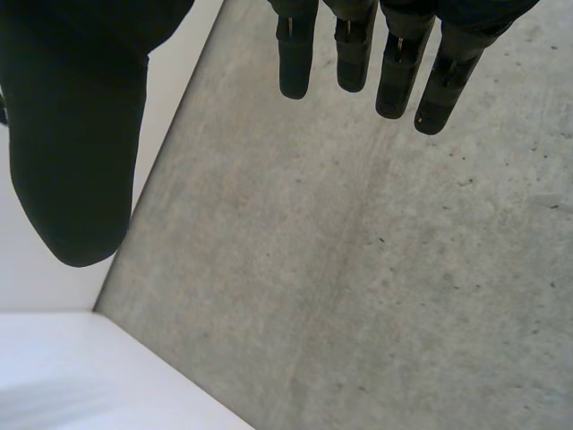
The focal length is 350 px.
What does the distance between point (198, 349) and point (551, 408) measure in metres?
0.64

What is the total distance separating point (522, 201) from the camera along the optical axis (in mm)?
574

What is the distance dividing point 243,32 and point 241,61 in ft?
0.29

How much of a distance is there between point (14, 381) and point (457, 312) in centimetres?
71.8

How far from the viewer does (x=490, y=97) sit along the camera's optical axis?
63.3cm

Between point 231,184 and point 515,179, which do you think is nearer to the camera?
point 515,179

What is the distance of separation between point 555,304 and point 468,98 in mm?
374

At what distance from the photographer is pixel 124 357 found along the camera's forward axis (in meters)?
0.76

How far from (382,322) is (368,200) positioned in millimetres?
230

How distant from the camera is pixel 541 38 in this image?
0.62 metres

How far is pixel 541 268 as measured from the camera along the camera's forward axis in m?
0.54

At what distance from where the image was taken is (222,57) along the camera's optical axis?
0.96m

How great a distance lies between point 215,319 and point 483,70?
2.407 ft

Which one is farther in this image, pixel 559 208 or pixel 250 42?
pixel 250 42

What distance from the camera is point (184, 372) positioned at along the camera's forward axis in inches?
30.61

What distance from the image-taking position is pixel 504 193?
0.59 m

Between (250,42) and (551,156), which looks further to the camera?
(250,42)

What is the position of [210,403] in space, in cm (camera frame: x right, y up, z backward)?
(-14.7, -38.8, -71.0)

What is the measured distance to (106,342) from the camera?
787mm

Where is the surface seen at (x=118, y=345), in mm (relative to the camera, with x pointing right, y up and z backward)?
(-376, -305, -800)

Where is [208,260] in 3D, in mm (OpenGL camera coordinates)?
(-175, -112, -822)
